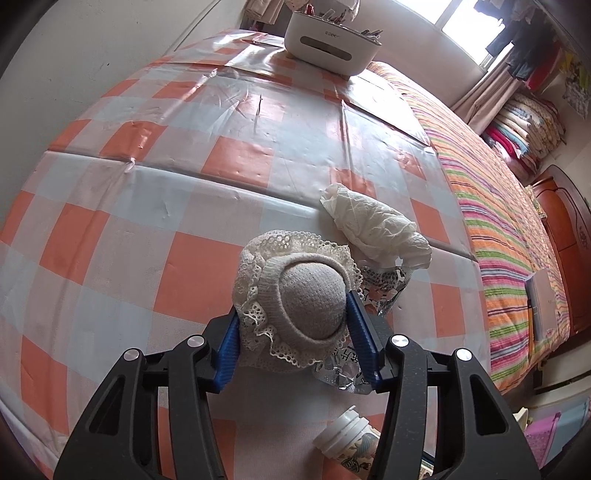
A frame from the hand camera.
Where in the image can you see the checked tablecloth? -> (x=147, y=177)
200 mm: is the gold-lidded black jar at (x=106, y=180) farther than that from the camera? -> not in view
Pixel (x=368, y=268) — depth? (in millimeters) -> 170 mm
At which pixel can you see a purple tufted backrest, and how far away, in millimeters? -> purple tufted backrest not found
